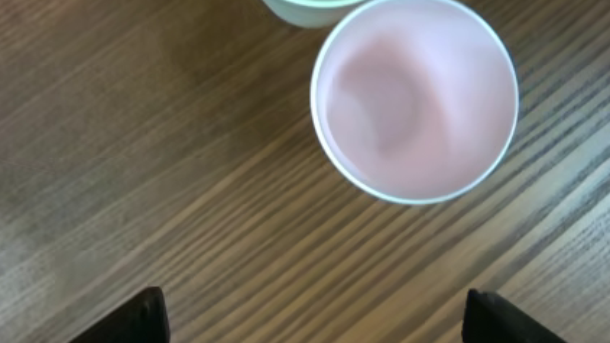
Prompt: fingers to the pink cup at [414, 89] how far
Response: 6.8 inches.

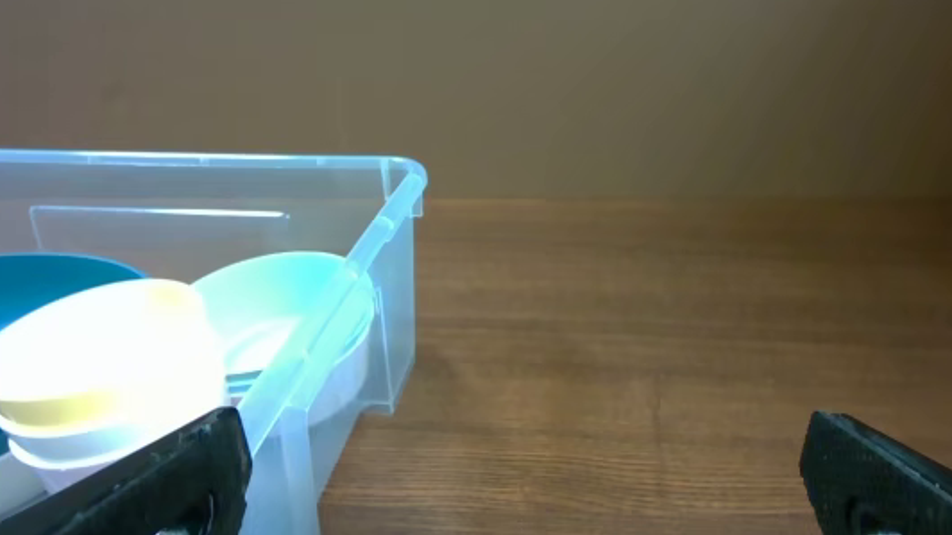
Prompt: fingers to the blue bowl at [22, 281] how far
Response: 17.7 inches.

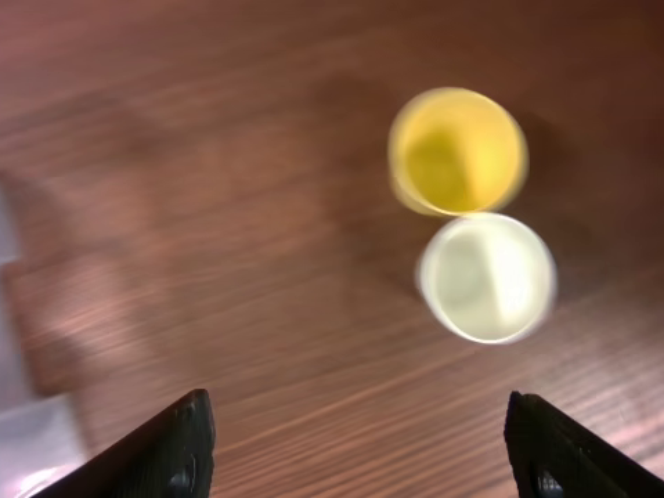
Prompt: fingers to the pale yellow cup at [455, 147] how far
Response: 10.9 inches.

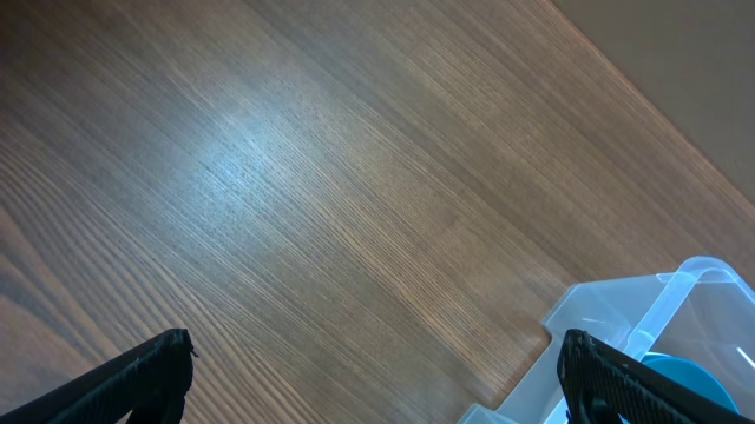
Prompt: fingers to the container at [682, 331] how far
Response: 14.6 inches.

